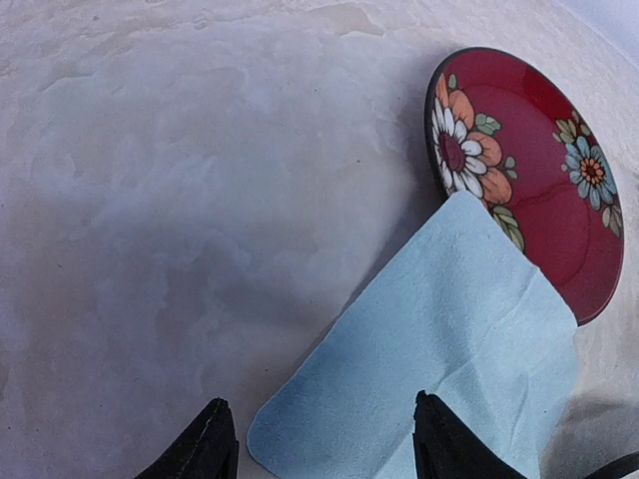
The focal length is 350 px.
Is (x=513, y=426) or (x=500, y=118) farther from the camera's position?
(x=500, y=118)

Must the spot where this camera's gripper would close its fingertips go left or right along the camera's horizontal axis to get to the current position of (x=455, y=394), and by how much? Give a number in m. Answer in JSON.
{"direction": "right", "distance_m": 0.054}

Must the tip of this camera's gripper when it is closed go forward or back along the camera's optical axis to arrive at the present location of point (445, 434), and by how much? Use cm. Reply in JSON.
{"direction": "back", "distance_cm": 2.4}

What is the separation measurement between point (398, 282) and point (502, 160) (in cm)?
9.0

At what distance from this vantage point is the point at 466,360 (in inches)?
4.92

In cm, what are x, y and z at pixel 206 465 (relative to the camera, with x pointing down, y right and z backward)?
(5.4, -2.7, -6.9)

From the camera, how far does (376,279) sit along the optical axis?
13.1 centimetres

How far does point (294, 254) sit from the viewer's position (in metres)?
0.127

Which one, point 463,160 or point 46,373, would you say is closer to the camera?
point 46,373

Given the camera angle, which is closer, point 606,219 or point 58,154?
point 58,154

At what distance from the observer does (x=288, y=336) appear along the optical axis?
0.391 feet

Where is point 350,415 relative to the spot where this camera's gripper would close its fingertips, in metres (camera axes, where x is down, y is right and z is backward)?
(0.013, 0.010, -0.023)

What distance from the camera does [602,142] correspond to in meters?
0.220

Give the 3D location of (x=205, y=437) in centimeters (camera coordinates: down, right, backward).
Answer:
(4.6, -2.7, -7.1)

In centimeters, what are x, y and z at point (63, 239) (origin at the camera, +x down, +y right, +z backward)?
(0.0, -9.4, -10.5)

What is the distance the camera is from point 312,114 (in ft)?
0.474

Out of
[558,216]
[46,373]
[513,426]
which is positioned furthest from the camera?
[558,216]

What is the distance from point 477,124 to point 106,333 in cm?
18.8

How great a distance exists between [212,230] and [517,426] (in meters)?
0.156

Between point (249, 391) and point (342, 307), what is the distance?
0.045 meters

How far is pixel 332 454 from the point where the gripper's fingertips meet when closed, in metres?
0.032

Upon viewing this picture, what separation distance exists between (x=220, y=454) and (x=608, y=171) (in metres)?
0.261

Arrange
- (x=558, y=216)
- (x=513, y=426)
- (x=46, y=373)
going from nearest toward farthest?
1. (x=46, y=373)
2. (x=513, y=426)
3. (x=558, y=216)

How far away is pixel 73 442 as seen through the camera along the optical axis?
88mm

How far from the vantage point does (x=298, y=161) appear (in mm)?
137

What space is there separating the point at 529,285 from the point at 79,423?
181 mm

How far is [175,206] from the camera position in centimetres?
12.0
